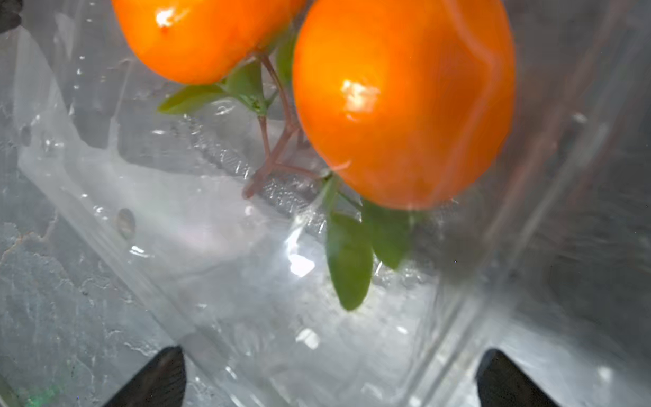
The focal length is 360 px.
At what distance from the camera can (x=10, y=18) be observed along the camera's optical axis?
0.107m

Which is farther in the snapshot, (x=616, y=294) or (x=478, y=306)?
(x=478, y=306)

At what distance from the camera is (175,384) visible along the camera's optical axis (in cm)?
9.1

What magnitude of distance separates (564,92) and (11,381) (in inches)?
16.39

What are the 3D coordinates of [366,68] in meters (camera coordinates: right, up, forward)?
(0.010, 0.031, 0.083)

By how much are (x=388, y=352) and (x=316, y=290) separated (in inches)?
1.49

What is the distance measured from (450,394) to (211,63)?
140 mm

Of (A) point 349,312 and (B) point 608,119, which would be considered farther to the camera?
(A) point 349,312

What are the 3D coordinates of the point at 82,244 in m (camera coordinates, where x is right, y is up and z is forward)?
(-0.159, -0.024, 0.244)

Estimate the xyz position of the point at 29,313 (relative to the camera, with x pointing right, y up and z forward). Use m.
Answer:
(-0.221, -0.075, 0.284)

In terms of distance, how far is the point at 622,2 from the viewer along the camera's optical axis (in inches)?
3.87

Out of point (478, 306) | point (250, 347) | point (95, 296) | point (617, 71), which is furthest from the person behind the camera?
point (95, 296)

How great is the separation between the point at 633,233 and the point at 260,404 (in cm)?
16.9

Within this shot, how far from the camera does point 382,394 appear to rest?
0.153 meters

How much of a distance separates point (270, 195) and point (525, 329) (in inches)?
4.38

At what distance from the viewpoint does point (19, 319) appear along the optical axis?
0.963ft

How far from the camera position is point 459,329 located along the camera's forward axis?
0.135 meters

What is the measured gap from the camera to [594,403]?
0.387 ft

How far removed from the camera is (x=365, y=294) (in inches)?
5.94

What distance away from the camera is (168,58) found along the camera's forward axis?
112 mm

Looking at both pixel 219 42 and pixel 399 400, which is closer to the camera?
pixel 219 42

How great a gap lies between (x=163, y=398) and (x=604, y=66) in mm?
145

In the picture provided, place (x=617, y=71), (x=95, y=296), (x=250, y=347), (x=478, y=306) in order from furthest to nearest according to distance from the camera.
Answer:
1. (x=95, y=296)
2. (x=250, y=347)
3. (x=478, y=306)
4. (x=617, y=71)
